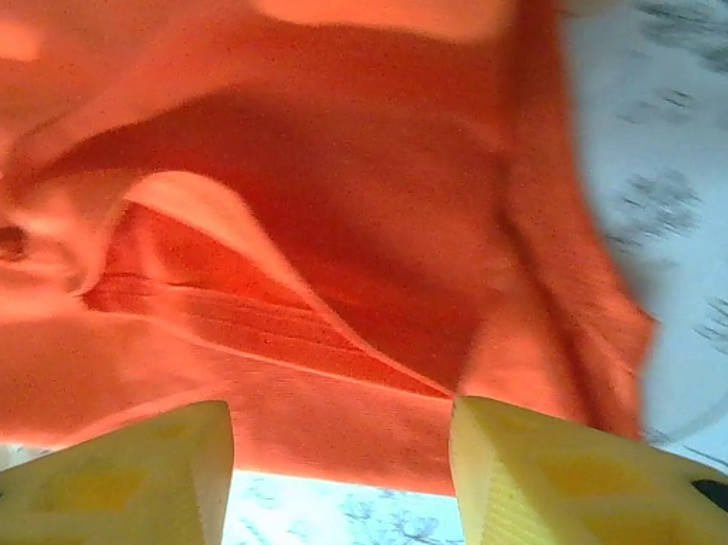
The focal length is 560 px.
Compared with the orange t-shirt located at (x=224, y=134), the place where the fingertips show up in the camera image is lower.
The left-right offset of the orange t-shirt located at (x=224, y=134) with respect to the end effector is 0.033 meters to the left.
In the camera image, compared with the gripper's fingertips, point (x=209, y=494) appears lower.
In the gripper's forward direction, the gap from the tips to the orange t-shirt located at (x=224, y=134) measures 0.088 meters.
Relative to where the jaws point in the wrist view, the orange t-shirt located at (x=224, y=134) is 0.025 meters up.
